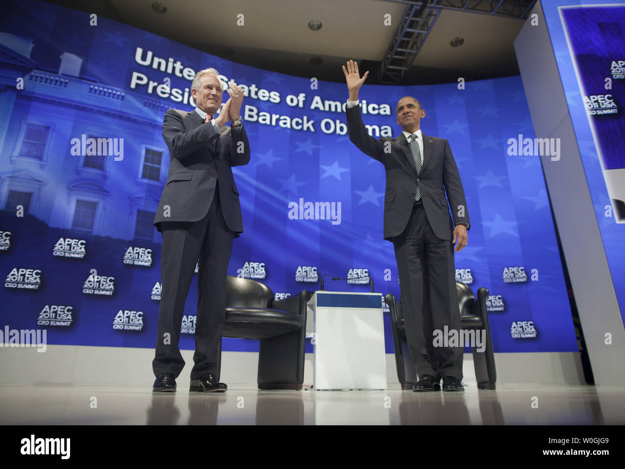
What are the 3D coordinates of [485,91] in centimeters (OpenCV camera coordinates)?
(247, -203, 592)

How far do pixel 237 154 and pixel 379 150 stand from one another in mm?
867

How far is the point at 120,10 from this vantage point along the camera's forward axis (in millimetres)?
5573

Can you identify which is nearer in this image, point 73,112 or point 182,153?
point 182,153

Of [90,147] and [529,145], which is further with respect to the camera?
[529,145]

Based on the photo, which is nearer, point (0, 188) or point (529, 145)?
point (0, 188)

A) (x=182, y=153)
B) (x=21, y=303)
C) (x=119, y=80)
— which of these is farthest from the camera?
(x=119, y=80)

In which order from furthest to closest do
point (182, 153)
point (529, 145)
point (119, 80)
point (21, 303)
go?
point (529, 145) → point (119, 80) → point (21, 303) → point (182, 153)

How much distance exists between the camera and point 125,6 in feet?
18.0

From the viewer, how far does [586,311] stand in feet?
12.9

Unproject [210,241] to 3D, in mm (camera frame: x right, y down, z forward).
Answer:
(-517, 36, 2102)

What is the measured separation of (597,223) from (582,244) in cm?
29

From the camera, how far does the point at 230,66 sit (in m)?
5.58

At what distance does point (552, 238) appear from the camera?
17.2 ft

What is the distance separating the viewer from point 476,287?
515 cm

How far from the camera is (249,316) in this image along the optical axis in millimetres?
2744

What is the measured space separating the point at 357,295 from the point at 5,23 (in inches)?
187

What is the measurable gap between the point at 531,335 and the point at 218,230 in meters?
4.36

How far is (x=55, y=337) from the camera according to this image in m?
3.96

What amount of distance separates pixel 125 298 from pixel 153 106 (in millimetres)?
2258

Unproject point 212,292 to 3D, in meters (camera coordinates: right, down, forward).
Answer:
(-0.49, 0.29, 2.06)

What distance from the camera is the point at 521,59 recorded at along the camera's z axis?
4932 mm

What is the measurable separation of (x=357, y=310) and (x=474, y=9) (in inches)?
186
